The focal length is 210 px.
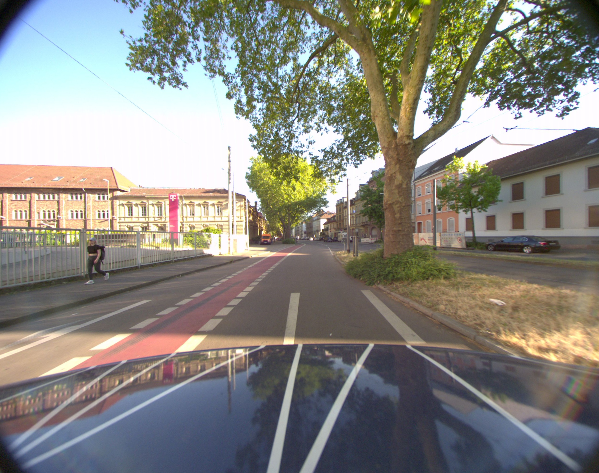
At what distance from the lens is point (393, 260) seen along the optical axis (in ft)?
23.0

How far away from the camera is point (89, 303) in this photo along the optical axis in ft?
19.3

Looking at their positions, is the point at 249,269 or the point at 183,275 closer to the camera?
the point at 183,275

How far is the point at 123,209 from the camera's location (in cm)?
4130

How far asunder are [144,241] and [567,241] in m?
41.0

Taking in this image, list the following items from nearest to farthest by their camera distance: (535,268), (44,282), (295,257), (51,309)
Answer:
(51,309)
(44,282)
(535,268)
(295,257)

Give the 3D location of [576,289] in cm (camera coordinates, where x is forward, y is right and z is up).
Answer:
(623, 818, -151)

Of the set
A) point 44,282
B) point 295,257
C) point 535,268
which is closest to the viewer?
point 44,282

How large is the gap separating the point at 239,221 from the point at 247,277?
36244 mm

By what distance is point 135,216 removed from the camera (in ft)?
136

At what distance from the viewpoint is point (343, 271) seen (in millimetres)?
9674

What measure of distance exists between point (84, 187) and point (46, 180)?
27.3 feet

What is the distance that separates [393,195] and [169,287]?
8.79 m

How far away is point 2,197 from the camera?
3873 centimetres

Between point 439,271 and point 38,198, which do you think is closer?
point 439,271

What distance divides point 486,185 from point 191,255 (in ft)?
96.1

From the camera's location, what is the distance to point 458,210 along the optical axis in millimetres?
26207

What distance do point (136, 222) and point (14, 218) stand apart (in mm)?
20765

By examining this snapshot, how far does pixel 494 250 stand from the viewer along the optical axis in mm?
20240

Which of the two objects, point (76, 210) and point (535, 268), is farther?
point (76, 210)

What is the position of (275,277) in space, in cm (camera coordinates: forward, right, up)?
(903, -108, -166)

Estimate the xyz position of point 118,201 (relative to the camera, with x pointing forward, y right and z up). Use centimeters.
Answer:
(4120, -3567, 739)

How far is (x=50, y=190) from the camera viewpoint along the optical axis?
130 ft
